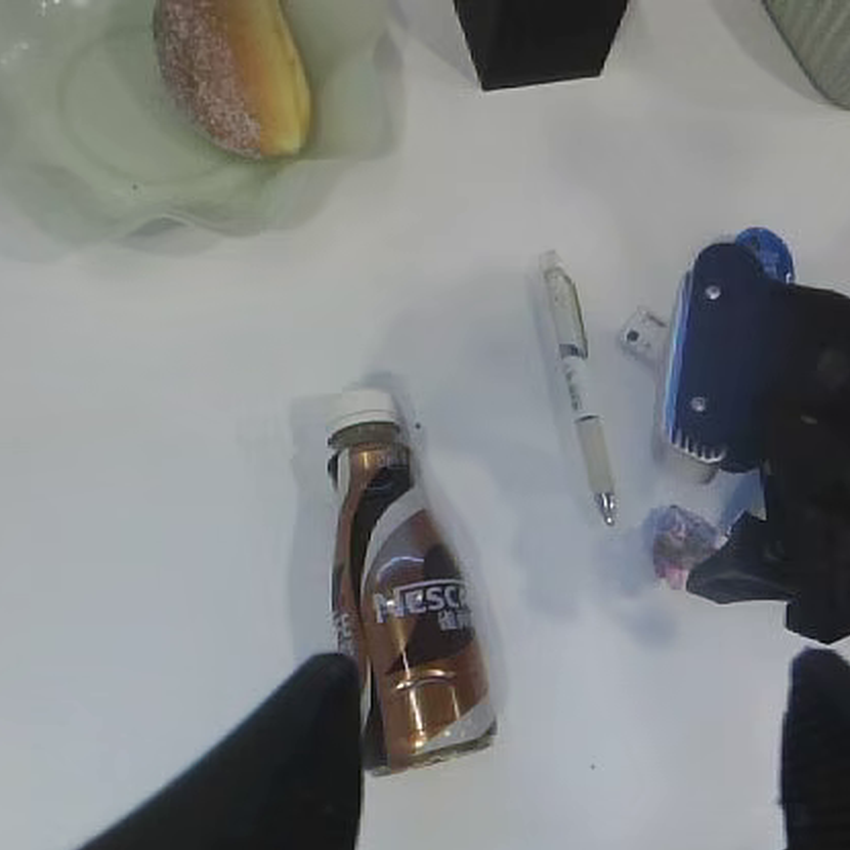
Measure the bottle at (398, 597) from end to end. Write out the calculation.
Actual size ≈ 16.6 cm
Opposite edges: (354, 389), (433, 762)
Size in pixels = √((433 − 354)² + (762 − 389)²) = 381 px
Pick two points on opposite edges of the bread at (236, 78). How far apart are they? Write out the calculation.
Actual size ≈ 6.5 cm
Opposite edges: (164, 78), (304, 78)
Size in pixels = 304 − 164 = 140 px
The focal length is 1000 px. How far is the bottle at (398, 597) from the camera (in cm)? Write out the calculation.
Depth = focal length × actual size ÷ size in pixels = 1000 × 16.6 ÷ 381 = 43.6 cm
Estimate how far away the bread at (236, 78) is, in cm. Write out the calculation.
Depth = focal length × actual size ÷ size in pixels = 1000 × 6.5 ÷ 140 = 46.4 cm
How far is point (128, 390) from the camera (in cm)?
46.6
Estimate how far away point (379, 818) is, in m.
0.438
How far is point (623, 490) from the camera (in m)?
0.508
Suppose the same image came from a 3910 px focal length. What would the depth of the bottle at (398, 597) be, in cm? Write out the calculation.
Depth = focal length × actual size ÷ size in pixels = 3910 × 16.6 ÷ 381 = 170.4 cm
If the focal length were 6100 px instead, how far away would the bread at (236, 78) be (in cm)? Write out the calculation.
Depth = focal length × actual size ÷ size in pixels = 6100 × 6.5 ÷ 140 = 283.2 cm
